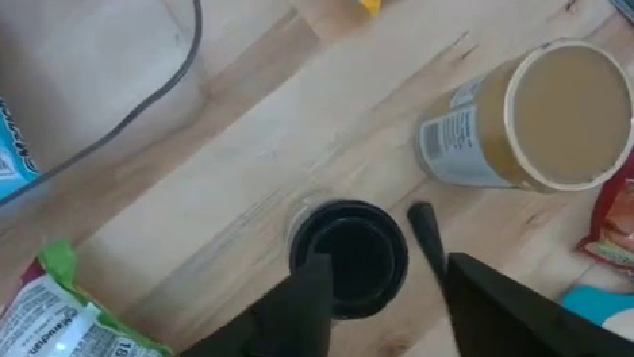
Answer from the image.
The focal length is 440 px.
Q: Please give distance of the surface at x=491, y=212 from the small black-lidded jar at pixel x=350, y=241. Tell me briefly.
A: Straight line: 15.1 cm.
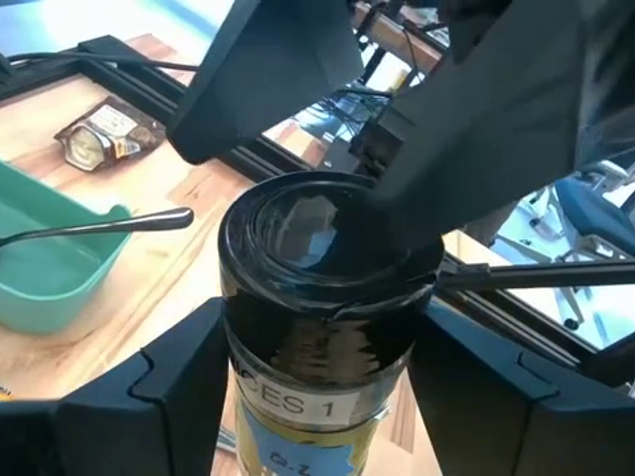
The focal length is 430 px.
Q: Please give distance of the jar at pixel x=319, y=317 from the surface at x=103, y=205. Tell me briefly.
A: Straight line: 35.9 cm.
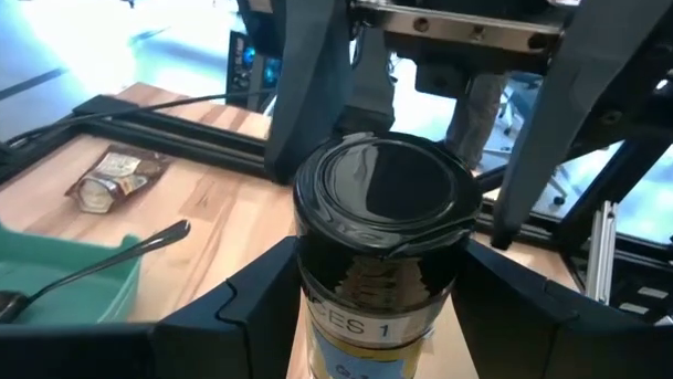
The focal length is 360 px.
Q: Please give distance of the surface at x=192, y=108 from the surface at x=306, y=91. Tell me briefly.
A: Straight line: 57.6 cm.
